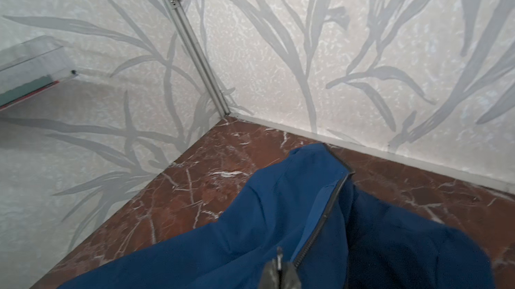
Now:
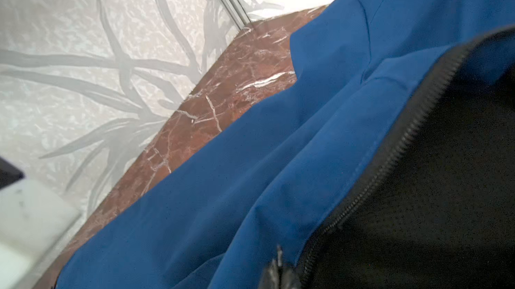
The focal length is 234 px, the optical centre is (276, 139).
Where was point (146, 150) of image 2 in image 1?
[133, 200]
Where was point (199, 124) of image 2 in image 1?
[178, 192]
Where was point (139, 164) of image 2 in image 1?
[126, 211]
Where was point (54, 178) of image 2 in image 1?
[56, 211]
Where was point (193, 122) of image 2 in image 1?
[174, 188]
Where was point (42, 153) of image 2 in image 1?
[54, 192]
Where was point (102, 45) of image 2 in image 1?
[120, 121]
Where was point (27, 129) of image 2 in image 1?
[50, 174]
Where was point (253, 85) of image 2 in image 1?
[220, 173]
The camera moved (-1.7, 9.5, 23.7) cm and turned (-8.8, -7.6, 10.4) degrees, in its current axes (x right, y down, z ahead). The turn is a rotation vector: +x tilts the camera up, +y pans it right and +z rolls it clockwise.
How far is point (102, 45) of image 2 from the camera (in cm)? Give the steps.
Match in image 1: (120, 121)
Lens distortion: small, but non-square pixels can throw off triangulation
Depth ≈ 46.6 cm
